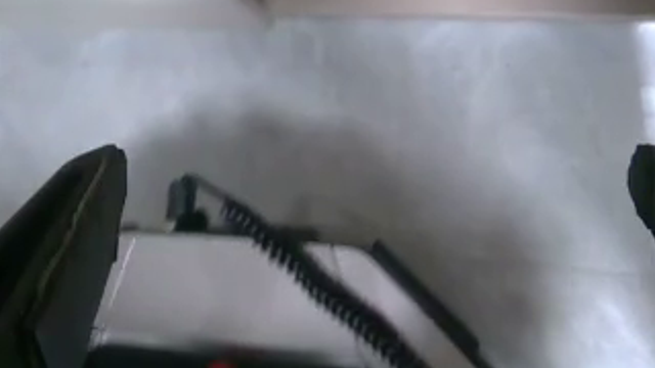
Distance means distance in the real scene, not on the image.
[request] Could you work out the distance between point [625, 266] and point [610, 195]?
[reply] about 8.0 centimeters
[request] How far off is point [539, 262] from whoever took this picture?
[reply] about 75.1 centimeters
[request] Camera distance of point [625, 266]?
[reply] about 72.8 centimeters
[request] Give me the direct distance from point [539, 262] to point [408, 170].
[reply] about 18.2 centimeters
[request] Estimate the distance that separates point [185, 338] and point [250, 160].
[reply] about 30.5 centimeters
